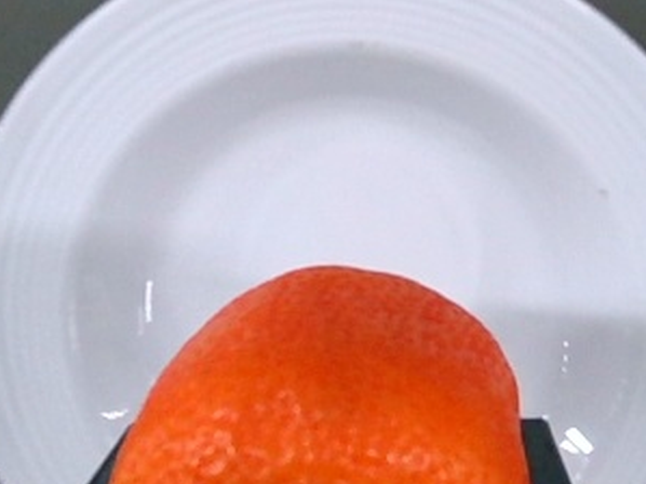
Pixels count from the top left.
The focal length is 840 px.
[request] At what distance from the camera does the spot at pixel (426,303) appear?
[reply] Estimated at 144 mm.
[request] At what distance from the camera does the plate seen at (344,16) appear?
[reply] Estimated at 220 mm.
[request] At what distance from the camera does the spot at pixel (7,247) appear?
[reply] Estimated at 242 mm.
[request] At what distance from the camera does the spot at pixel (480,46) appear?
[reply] Estimated at 218 mm.
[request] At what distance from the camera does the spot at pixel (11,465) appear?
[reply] Estimated at 255 mm.
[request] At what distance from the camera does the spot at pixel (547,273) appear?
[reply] Estimated at 245 mm.
